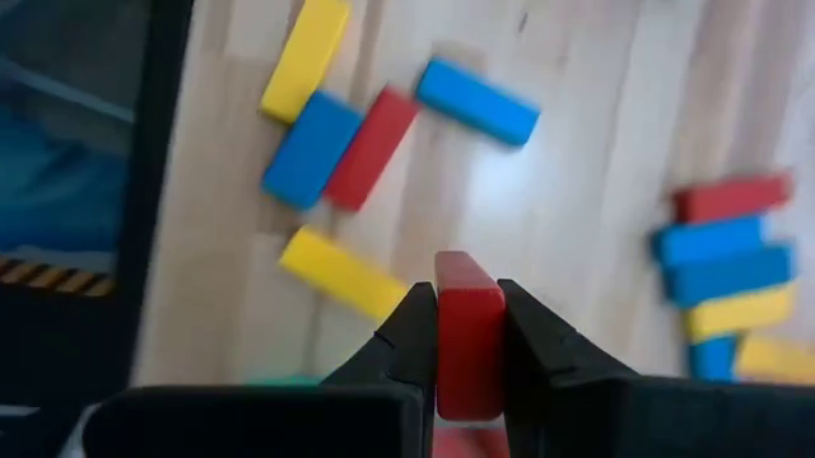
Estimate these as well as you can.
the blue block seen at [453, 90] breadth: 2.7 cm
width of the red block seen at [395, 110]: 2.3 cm
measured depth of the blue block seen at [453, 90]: 24.6 cm
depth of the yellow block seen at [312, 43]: 23.3 cm
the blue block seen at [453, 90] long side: 7.4 cm
